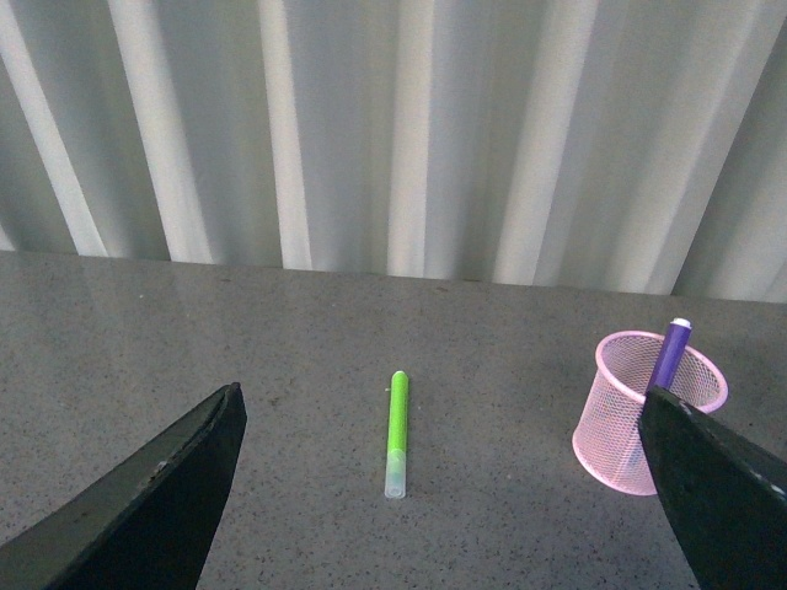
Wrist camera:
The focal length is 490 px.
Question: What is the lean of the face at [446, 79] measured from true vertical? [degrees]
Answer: About 3°

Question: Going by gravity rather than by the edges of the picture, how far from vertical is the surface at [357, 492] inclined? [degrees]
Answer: About 90°

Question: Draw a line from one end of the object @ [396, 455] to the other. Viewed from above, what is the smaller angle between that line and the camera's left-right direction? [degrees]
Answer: About 88°

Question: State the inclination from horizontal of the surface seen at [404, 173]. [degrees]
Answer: About 87°

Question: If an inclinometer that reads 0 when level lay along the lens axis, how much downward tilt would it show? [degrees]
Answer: About 31°

